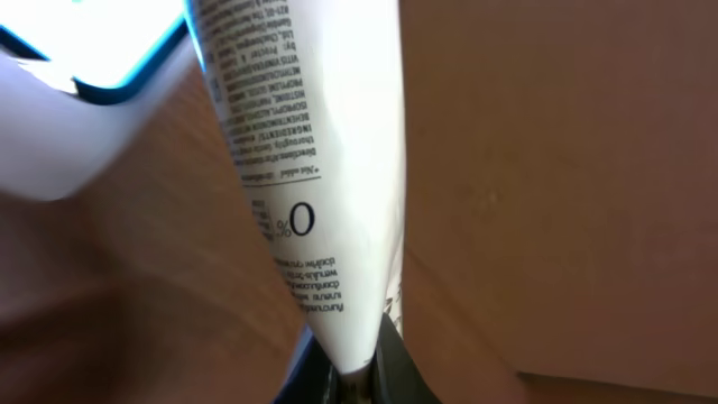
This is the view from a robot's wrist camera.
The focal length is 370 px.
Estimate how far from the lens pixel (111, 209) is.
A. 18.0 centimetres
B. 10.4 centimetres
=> A
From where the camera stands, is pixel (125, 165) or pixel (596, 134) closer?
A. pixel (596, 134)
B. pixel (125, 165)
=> B
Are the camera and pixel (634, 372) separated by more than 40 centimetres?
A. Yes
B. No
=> A
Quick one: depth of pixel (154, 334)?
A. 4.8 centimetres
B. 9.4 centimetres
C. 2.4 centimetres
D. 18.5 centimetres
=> D
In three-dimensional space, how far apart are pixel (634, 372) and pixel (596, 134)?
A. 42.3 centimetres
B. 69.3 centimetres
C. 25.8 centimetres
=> A
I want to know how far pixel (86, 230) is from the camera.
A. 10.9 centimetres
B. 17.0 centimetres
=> B
